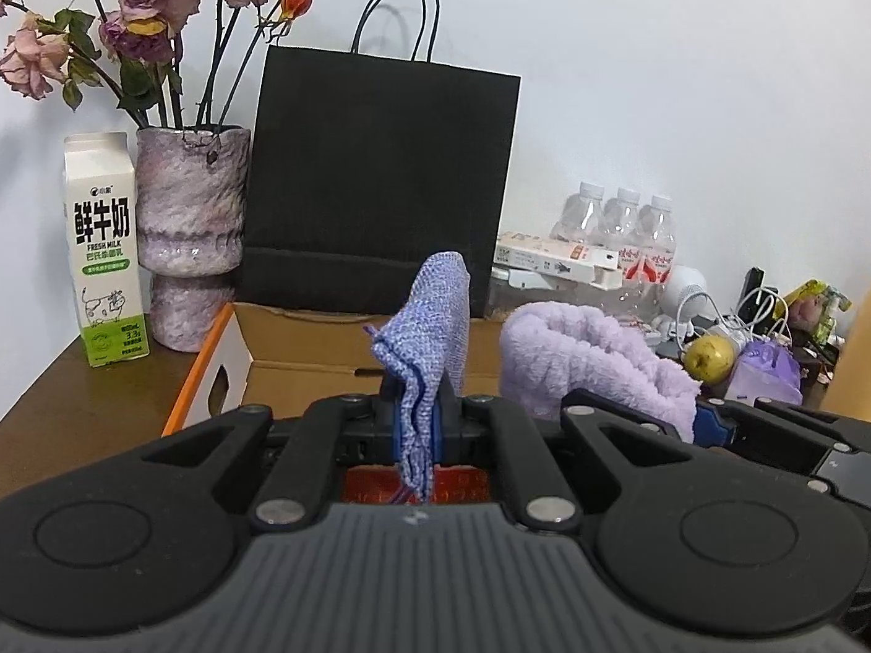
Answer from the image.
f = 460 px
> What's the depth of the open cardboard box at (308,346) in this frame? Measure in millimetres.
461 mm
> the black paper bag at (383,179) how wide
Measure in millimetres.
249 mm
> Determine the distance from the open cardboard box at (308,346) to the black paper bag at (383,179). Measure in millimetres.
185 mm
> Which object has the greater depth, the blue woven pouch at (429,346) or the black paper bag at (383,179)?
the black paper bag
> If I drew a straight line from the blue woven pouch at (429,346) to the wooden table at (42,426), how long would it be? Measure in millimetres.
387 mm
